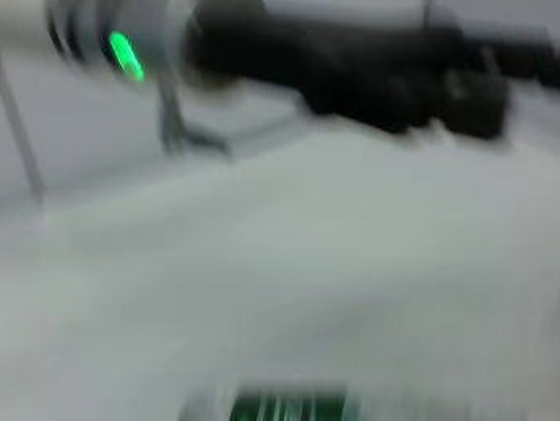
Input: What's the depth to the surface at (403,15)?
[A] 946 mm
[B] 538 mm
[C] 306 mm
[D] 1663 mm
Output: [A] 946 mm
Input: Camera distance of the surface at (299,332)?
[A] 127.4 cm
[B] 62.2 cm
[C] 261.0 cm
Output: [B] 62.2 cm
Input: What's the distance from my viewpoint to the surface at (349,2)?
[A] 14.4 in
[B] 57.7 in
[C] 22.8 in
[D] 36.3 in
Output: [D] 36.3 in
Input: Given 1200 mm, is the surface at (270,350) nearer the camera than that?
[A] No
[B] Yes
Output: [B] Yes
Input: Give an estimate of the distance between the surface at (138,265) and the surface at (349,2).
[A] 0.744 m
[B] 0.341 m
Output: [B] 0.341 m
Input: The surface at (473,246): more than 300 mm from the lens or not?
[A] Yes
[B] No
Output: [A] Yes
